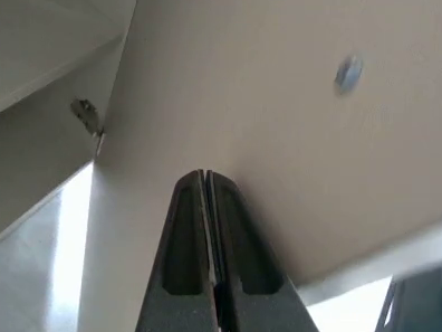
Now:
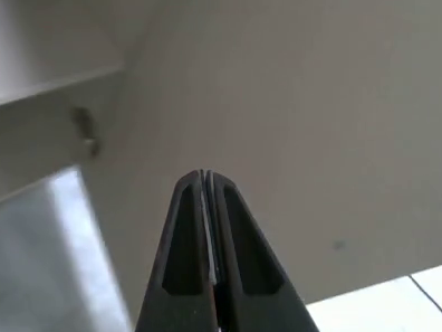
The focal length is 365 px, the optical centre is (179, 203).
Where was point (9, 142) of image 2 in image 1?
[14, 154]
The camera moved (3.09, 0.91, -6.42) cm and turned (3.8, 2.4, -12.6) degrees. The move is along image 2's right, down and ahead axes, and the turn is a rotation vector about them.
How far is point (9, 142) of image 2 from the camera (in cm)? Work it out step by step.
Match in image 1: (14, 154)
Lens distortion: small
Without the rotation = (14, 154) rotated by (-3.8, -2.4, 12.6) degrees = (9, 141)
Parallax in y = 141 - 142 = -1 px, too small to triangulate
Estimated depth ≈ 69.1 cm
